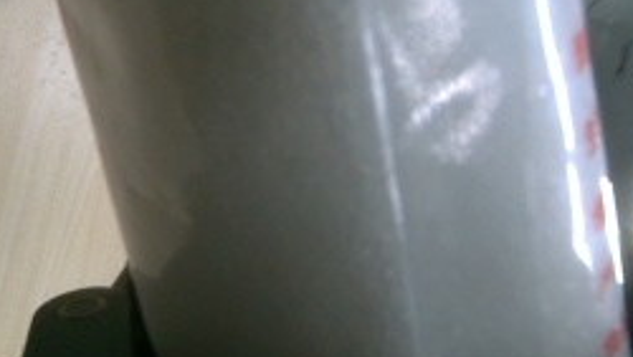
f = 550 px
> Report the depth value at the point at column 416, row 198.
About 62 millimetres
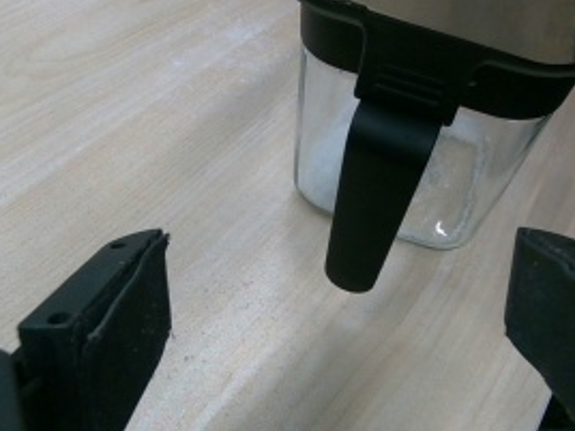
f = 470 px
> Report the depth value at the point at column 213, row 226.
About 175 millimetres
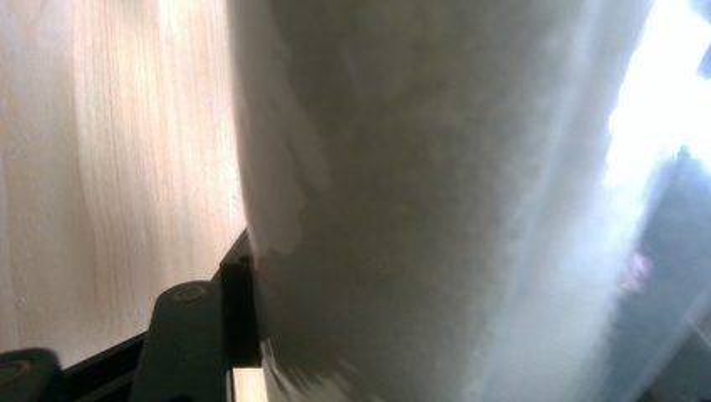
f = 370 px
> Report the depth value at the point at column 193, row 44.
About 170 millimetres
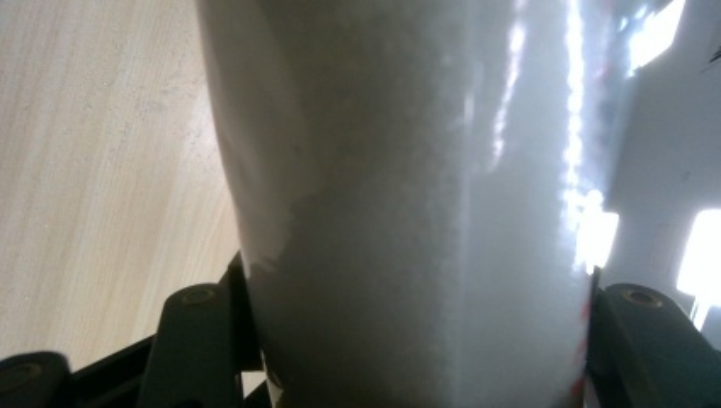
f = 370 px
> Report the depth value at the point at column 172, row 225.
About 240 millimetres
